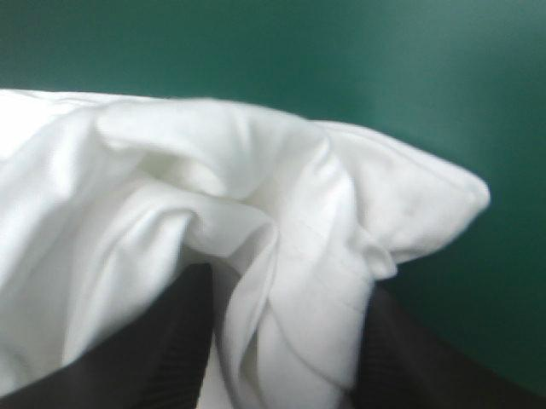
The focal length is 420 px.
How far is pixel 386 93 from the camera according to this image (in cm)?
10.6

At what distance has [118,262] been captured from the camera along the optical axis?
4.13 inches

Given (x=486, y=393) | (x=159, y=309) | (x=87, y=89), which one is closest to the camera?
(x=486, y=393)

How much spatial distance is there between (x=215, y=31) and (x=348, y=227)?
0.231 feet

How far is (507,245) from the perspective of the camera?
10.1 centimetres

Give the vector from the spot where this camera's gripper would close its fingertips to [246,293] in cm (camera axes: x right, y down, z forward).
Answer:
(-0.8, -0.5, -1.7)

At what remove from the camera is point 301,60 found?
115 mm

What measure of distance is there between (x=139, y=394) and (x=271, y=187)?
58mm

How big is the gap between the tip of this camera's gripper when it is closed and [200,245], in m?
0.029

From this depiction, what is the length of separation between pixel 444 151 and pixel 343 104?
0.028 meters

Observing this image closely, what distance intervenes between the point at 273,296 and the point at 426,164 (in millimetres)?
49

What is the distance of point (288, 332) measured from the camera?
0.099 meters

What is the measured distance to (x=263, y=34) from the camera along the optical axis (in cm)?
11.9

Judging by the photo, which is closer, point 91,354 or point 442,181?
point 91,354

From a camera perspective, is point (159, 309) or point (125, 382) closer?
point (125, 382)

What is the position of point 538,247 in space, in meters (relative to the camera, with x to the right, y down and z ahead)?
(0.061, 0.015, 0.098)

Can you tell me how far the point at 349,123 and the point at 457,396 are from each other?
69 millimetres

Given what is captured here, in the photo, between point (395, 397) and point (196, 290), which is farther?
point (196, 290)

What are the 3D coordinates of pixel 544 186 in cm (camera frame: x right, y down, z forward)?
(6.1, 0.0, 9.5)

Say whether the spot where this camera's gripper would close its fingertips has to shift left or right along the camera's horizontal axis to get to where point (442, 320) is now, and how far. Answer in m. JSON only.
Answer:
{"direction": "right", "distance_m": 0.044}

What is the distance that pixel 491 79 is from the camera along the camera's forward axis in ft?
0.309

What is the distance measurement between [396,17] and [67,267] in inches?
4.08

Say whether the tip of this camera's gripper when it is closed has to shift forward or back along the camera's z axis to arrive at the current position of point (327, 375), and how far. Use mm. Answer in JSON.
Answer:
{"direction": "back", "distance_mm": 25}

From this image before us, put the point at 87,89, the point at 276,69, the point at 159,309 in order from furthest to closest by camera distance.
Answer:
the point at 87,89
the point at 276,69
the point at 159,309

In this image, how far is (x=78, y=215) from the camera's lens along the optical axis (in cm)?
11.1

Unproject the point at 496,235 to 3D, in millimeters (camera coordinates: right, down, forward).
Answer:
(54, 12, 102)

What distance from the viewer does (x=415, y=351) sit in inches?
3.03
